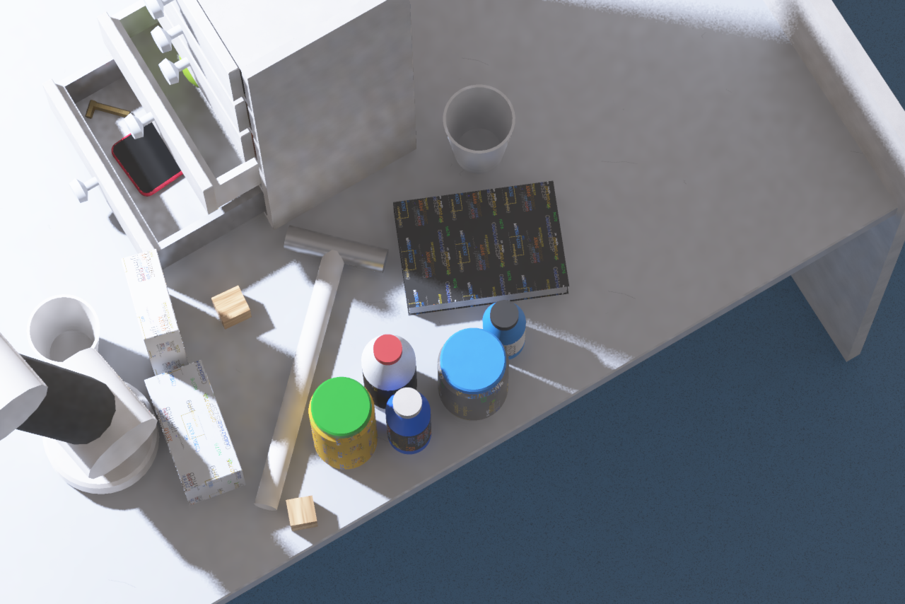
Measure the width of the book from the image.
A: 0.12 metres
B: 0.21 metres
A
How long is the book in reality?
A: 0.11 metres
B: 0.17 metres
C: 0.28 metres
B
Not the length, the width: how wide is the box at (155, 311)?
A: 0.08 metres
B: 0.04 metres
B
